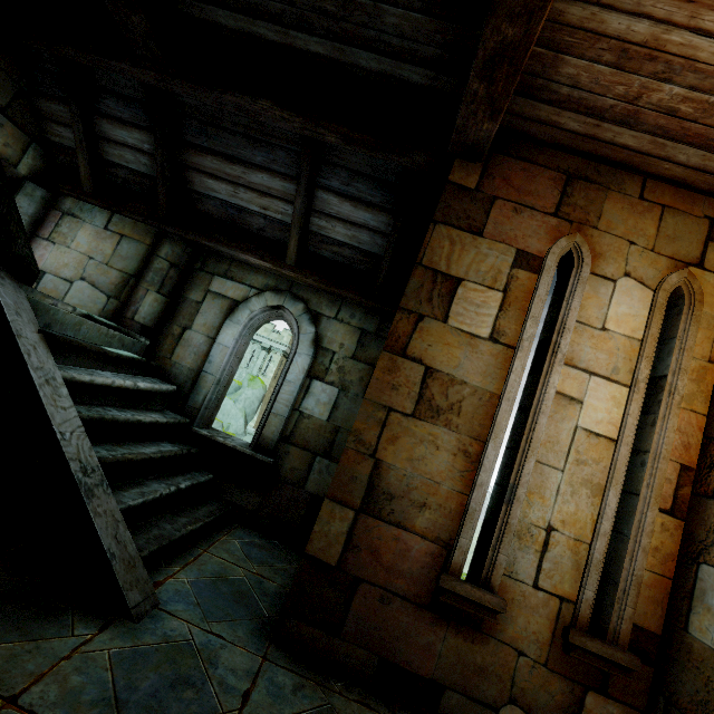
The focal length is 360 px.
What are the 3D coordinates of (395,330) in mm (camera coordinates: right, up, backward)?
(326, 222, -3021)

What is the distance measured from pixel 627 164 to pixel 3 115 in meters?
7.08

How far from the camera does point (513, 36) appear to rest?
7.47ft

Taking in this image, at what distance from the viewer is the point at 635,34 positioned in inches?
92.0

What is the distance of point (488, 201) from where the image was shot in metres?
3.23

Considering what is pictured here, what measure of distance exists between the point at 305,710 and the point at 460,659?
3.70 feet

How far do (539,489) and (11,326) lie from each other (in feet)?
13.7

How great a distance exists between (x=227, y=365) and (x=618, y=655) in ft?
15.4

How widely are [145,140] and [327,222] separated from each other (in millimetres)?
2552

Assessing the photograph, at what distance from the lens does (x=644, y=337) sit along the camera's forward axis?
2934mm

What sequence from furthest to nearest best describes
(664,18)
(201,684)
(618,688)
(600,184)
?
(600,184), (618,688), (664,18), (201,684)

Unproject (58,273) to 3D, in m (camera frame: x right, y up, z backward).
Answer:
(-4.06, 1.13, -4.86)

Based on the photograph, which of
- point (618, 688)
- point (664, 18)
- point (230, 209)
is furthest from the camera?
point (230, 209)

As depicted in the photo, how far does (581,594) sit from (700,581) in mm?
745

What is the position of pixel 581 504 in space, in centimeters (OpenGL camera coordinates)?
(172, -113, -272)

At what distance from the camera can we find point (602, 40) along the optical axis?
2.43m

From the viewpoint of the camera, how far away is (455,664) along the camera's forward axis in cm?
254

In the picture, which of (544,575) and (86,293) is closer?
(544,575)

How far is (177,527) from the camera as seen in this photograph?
3322 millimetres

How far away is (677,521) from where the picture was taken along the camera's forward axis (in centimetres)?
269

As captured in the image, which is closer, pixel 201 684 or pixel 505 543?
pixel 201 684

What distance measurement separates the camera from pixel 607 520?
2.65 m

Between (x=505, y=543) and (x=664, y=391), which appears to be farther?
(x=664, y=391)
